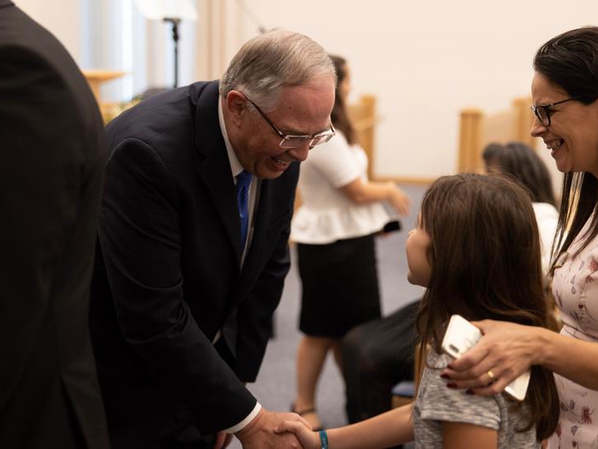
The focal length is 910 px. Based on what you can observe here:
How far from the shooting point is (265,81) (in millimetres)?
1839

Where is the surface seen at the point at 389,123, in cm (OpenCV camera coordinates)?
(104, -116, 1040)

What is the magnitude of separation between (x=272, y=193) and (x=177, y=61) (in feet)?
7.97

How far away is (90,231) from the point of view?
1.33 metres

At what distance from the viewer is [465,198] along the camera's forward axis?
1.62 m

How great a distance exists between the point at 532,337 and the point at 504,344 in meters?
0.06

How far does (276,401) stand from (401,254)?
125 inches

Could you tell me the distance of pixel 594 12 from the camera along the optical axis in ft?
31.9

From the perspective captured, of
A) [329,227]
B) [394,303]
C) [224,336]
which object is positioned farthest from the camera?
[394,303]

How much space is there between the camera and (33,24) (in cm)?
126

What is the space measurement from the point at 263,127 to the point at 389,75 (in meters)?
8.56

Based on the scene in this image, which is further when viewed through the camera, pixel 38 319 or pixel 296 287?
pixel 296 287

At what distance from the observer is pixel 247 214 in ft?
6.80

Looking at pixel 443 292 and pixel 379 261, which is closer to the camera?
pixel 443 292

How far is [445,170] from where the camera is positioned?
33.8 ft

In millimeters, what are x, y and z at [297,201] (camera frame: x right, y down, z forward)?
(-8, -159, 6344)

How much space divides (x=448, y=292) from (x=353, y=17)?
29.1ft

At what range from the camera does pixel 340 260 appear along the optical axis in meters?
3.86

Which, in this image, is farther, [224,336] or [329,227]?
[329,227]

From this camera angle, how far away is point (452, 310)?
1.63 meters

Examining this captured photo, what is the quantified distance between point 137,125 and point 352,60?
8618mm

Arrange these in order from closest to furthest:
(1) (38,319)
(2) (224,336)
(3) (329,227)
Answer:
1. (1) (38,319)
2. (2) (224,336)
3. (3) (329,227)

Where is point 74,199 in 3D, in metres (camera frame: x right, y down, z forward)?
(-0.30, -0.03, 1.23)
